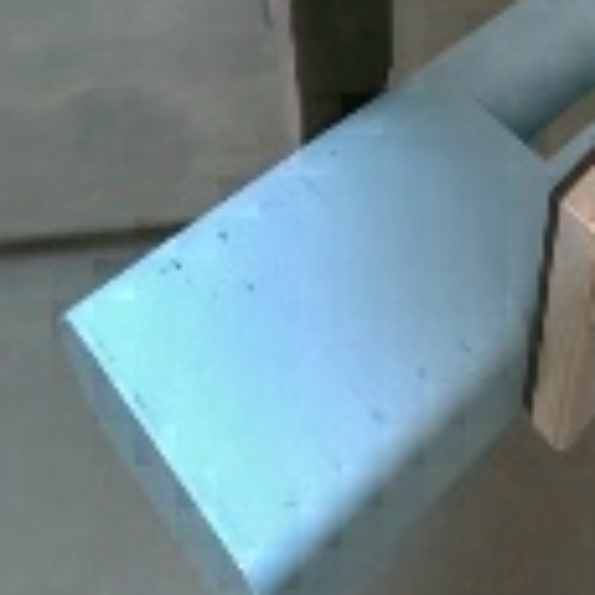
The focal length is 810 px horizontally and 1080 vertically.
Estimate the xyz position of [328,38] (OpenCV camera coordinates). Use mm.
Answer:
(6, -35, 151)

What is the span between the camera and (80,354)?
0.13 m

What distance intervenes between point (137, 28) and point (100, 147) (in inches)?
1.31

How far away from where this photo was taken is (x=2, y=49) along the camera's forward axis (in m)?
0.30

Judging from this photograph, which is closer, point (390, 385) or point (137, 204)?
point (390, 385)

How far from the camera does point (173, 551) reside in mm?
239

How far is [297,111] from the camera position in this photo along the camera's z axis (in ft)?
0.51

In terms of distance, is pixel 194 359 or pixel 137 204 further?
pixel 137 204

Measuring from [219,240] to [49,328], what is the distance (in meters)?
0.17

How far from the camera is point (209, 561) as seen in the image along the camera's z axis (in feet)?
0.38

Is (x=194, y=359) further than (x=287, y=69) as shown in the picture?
No

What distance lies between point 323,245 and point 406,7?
0.543ft

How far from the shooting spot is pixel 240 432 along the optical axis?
0.385ft

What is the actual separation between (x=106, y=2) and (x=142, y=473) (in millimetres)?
196

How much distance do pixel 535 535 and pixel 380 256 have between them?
0.12 m

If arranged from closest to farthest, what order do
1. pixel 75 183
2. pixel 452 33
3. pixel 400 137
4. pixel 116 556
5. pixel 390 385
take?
pixel 390 385 < pixel 400 137 < pixel 116 556 < pixel 452 33 < pixel 75 183

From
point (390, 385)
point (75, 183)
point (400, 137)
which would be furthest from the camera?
point (75, 183)

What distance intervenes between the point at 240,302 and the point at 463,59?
66 mm

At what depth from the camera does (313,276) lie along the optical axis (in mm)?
133

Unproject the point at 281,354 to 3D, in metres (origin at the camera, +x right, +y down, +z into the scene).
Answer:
(-0.002, 0.007, 0.124)

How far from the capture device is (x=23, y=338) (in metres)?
0.29

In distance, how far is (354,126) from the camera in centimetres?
15.2

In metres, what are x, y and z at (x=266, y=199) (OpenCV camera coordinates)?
(-0.005, -0.012, 0.143)
